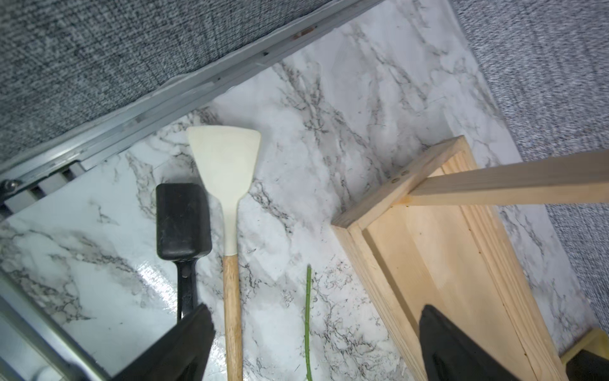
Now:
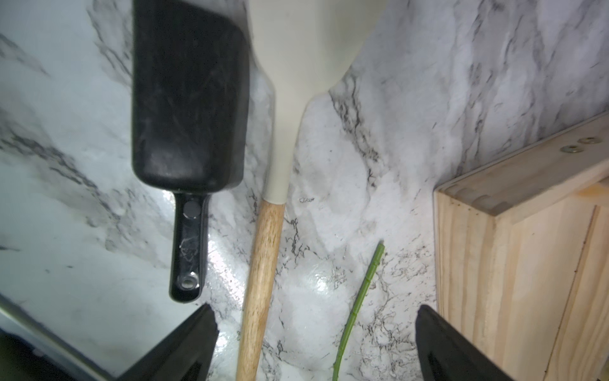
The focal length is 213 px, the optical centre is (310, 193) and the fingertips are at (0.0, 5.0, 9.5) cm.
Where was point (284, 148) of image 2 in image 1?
[229, 225]
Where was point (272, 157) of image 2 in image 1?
[225, 232]
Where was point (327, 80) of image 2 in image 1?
[245, 189]
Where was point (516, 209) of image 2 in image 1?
[358, 221]
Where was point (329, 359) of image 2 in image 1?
[301, 370]
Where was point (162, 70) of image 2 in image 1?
[168, 209]
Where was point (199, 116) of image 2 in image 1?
[184, 222]
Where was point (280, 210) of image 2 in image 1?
[234, 258]
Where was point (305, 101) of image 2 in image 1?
[236, 201]
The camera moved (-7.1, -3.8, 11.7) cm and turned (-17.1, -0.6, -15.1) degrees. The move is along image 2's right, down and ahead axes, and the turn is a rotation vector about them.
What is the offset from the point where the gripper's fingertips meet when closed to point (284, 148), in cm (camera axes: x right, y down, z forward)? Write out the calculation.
Same point in image 1: (229, 225)
Lens distortion: small
Without the rotation = (229, 225) rotated by (17.1, 0.6, 15.1) degrees = (233, 139)
Disparity in x = 233 − 284 = -51 px
Pixels from centre = 233 − 310 = -77 px
Depth = (focal length × move right − pixels from centre × move ahead) ÷ disparity = (213 × (-7.1) − (-77) × 11.7) ÷ (-51) = (-1512.3 − (-900.9)) ÷ (-51) = -611.4 ÷ (-51) = 12.0 cm
Right of the camera = (x − centre x) × depth ÷ focal length = (284 − 310) × 12.0 ÷ 213 = -1.5 cm
Down from the camera = (y − centre y) × depth ÷ focal length = (148 − 193) × 12.0 ÷ 213 = -2.5 cm
From the fingertips = (right, down, depth) − fingertips = (-1.5, -2.5, 12.0) − (0.0, 5.0, 9.5) = (-1.5, -7.5, 2.5) cm
Is that point where the fingertips would close? no
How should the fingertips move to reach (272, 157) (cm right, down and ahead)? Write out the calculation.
Same point in image 1: (225, 232)
Lens distortion: small
Without the rotation = (225, 232) rotated by (17.1, 0.6, 15.1) degrees = (228, 145)
Disparity in x = 228 − 272 = -44 px
Pixels from centre = 228 − 310 = -82 px
Depth = (focal length × move right − pixels from centre × move ahead) ÷ disparity = (213 × (-7.1) − (-82) × 11.7) ÷ (-44) = (-1512.3 − (-959.4)) ÷ (-44) = -552.9 ÷ (-44) = 12.6 cm
Right of the camera = (x − centre x) × depth ÷ focal length = (272 − 310) × 12.6 ÷ 213 = -2.2 cm
Down from the camera = (y − centre y) × depth ÷ focal length = (157 − 193) × 12.6 ÷ 213 = -2.1 cm
From the fingertips = (right, down, depth) − fingertips = (-2.2, -2.1, 12.6) − (0.0, 5.0, 9.5) = (-2.2, -7.1, 3.1) cm
Is that point where the fingertips would close? no
